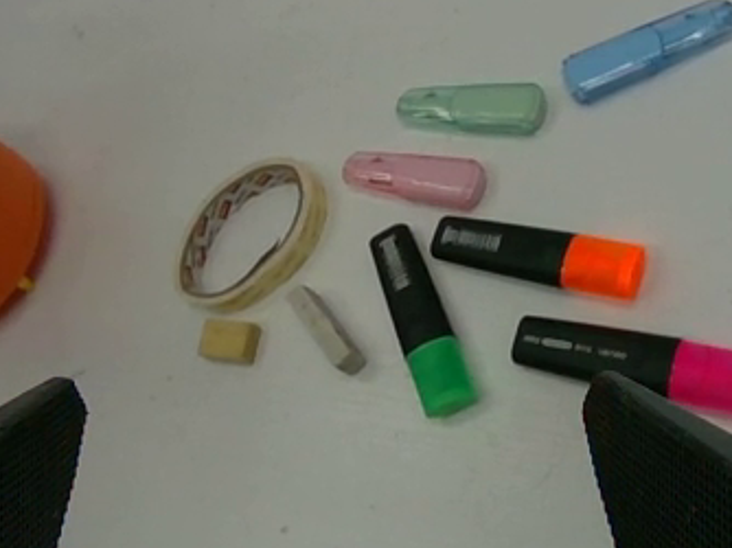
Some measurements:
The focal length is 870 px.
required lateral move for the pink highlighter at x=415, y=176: Right
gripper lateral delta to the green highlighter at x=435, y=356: Right 46 millimeters
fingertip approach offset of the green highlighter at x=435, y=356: 150 millimeters
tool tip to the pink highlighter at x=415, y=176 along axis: 250 millimeters
